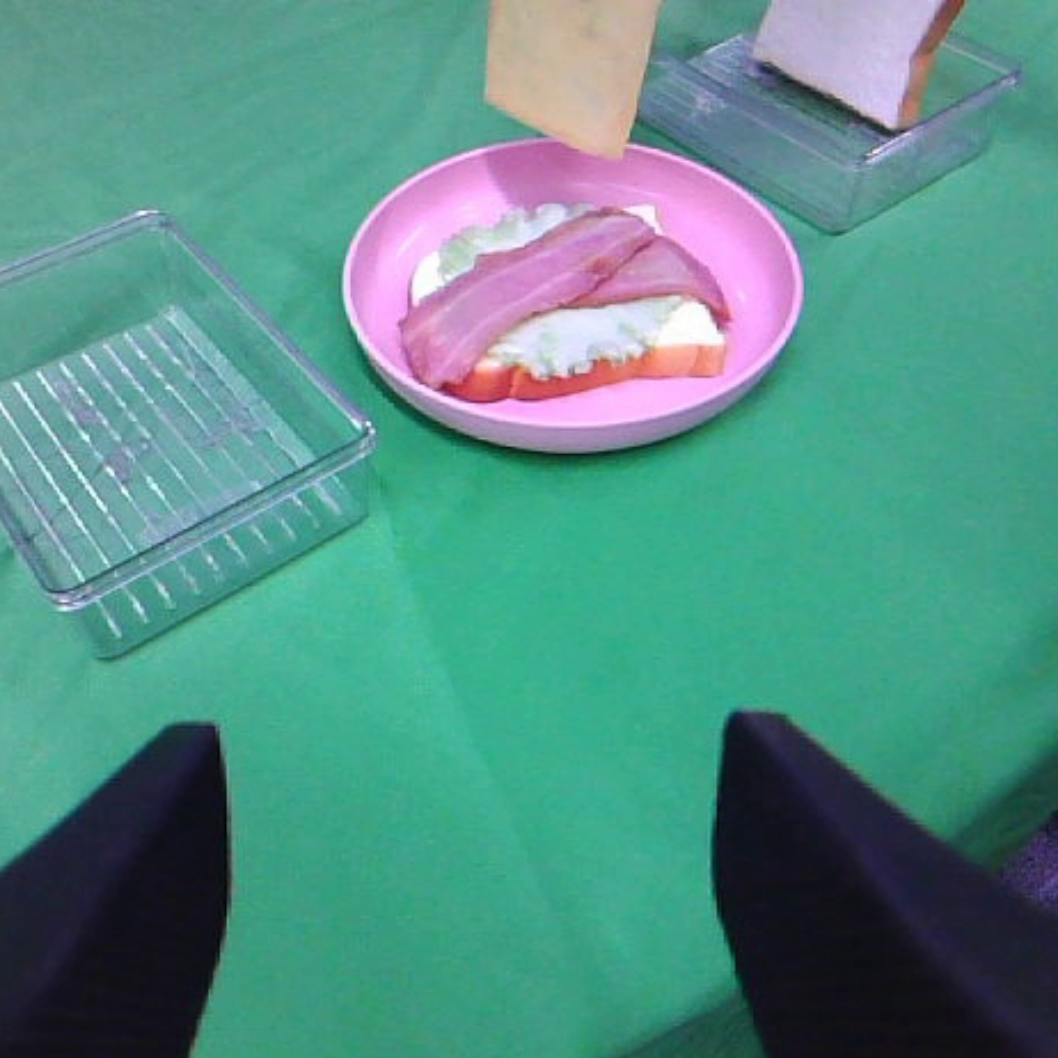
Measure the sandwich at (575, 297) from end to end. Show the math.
Real span ≈ 14.5 cm
Edge pixels: (401, 321), (712, 279)
Span in pixels = √((712 − 401)² + (321 − 279)²) = 314 px
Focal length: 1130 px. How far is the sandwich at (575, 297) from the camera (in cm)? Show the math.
Distance from the camera = focal length × real span / span in pixels = 1130 × 14.5 / 314 = 52.2 cm
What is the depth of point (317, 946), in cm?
35.8
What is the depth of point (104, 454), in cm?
49.8
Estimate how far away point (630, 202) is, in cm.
58.5
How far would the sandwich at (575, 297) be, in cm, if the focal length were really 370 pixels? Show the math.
Distance from the camera = focal length × real span / span in pixels = 370 × 14.5 / 314 = 17.1 cm
